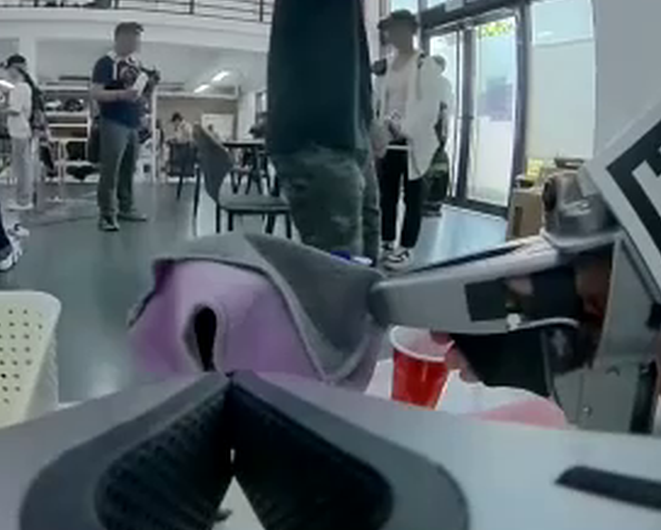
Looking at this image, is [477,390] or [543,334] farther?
[477,390]

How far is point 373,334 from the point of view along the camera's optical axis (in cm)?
21.3

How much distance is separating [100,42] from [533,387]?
241.24 inches

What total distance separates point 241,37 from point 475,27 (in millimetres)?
3378

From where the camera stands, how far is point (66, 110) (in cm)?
425.0

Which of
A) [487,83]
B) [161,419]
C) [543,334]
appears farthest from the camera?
[487,83]

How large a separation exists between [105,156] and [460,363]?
2.883 meters

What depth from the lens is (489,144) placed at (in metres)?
4.304

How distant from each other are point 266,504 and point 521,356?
0.160 meters

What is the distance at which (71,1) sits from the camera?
3.769 metres

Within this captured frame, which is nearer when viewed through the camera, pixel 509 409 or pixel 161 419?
pixel 161 419

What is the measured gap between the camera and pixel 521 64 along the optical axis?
143.54 inches

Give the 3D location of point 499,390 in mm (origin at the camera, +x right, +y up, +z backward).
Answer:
(200, -148, -441)

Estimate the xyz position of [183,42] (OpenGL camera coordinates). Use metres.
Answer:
(-2.085, 3.350, -4.541)

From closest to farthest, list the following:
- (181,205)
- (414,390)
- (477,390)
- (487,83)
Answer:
(414,390), (477,390), (181,205), (487,83)

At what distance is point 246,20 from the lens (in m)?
4.856

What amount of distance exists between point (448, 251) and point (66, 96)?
5.533m

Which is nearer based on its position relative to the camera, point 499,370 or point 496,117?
point 499,370

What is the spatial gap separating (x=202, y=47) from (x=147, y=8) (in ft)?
3.672

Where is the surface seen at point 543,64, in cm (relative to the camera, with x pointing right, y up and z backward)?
(239.3, 197.2, -351.5)

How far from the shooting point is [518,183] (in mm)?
3640

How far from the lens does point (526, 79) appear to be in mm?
3657

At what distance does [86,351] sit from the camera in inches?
44.57
